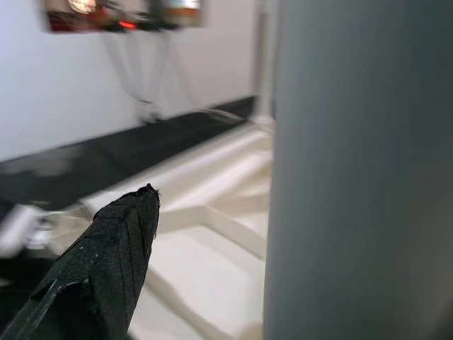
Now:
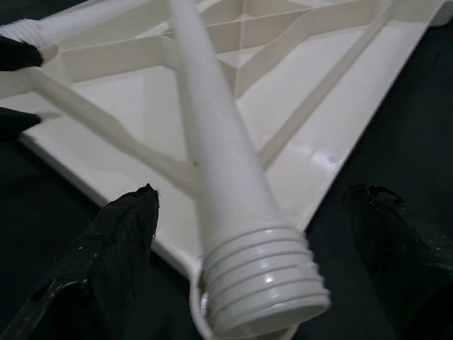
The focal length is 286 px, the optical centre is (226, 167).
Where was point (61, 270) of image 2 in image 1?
on the gripper
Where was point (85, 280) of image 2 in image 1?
on the gripper
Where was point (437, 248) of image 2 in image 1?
on the gripper
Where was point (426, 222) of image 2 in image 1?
on the gripper
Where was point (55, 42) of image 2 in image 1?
hidden
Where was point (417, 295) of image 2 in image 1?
on the gripper
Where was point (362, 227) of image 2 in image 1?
on the gripper
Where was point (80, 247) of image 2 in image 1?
on the gripper
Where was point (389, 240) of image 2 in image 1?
on the gripper
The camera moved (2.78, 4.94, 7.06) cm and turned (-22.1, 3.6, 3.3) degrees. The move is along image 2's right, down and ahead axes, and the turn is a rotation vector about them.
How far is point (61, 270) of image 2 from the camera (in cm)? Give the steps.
In image 1: it moves with the camera, so can't triangulate
Depth ≈ 5.9 cm
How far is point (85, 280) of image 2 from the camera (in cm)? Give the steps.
In image 1: it moves with the camera, so can't triangulate
Depth ≈ 5.7 cm
